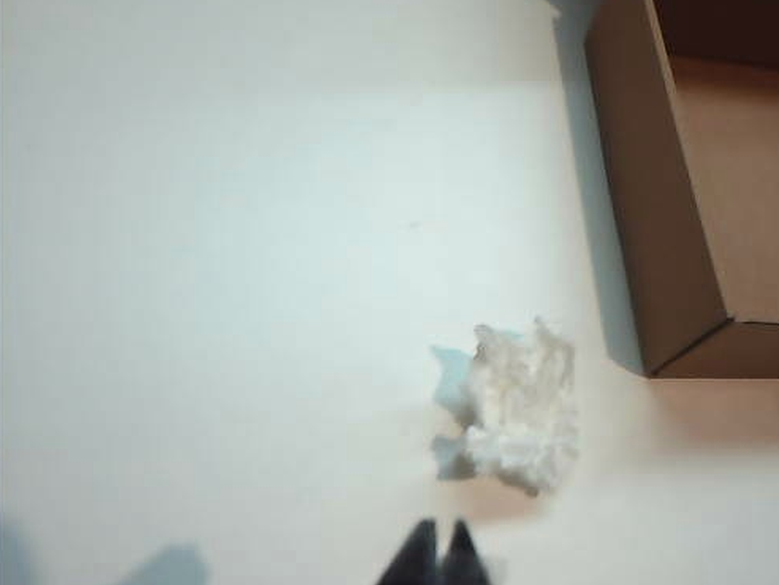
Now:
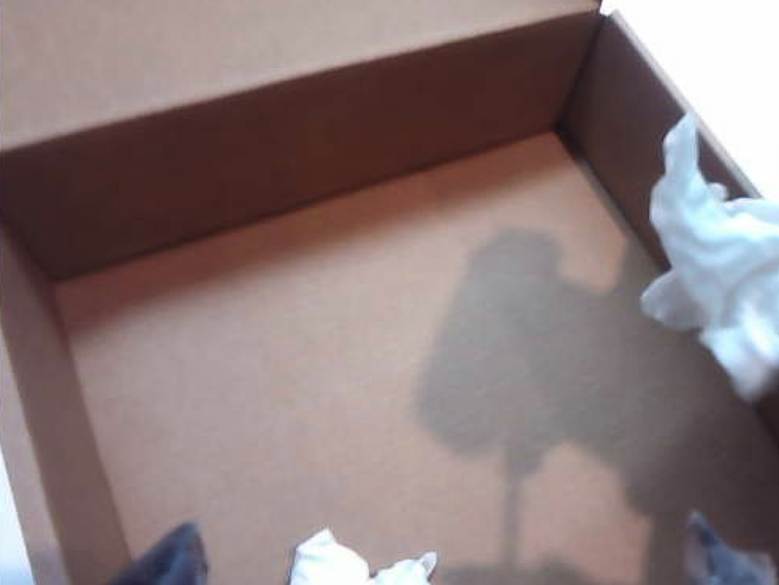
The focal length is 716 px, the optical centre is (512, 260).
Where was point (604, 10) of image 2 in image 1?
out of view
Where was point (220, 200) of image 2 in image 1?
[700, 34]
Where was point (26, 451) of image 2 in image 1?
[670, 77]
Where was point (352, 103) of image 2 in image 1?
out of view
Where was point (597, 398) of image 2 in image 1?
out of view
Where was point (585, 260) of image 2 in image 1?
out of view
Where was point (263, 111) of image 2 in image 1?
out of view
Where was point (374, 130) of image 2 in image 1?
out of view
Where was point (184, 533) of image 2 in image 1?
on the gripper
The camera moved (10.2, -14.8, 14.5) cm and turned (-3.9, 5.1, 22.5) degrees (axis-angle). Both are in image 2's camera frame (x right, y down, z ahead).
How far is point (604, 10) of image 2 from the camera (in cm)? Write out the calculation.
Same point in image 1: out of view, so can't triangulate
Depth ≈ 25.2 cm
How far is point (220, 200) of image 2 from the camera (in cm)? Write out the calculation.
Same point in image 1: (700, 34)
Lens distortion: small
With the camera's turn undone = (700, 34) rotated by (3.9, -5.1, -22.5) degrees = (528, -60)
Shift in x = 528 − 220 = 308 px
Pixels from centre = 528 − 512 = 16 px
Depth = (focal length × move right − pixels from centre × move ahead) / shift = (716 × 10.2 − 16 × 14.5) / 308 = (7303.2 − 232) / 308 = 7071.2 / 308 = 23.0 cm
